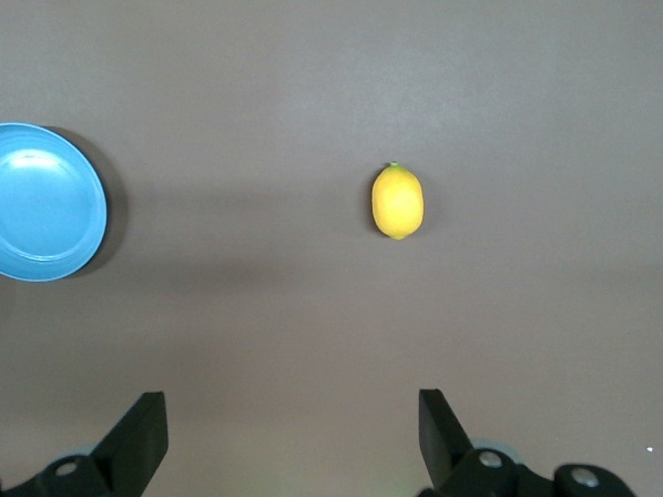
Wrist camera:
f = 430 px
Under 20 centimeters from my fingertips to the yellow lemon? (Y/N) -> N
